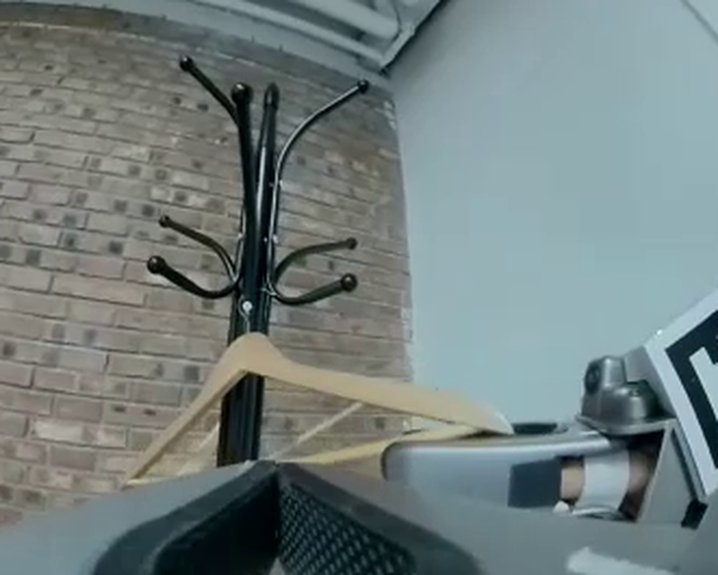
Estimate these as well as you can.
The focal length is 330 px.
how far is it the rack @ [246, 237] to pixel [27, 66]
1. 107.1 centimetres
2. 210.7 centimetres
1.
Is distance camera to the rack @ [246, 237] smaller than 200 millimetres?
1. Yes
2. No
2.
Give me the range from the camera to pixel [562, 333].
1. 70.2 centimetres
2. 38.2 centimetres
1.
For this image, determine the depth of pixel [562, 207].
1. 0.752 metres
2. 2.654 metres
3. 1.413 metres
1.
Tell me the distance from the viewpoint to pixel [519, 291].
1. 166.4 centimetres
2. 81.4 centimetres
2.
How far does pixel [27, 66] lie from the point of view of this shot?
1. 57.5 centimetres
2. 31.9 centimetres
1.
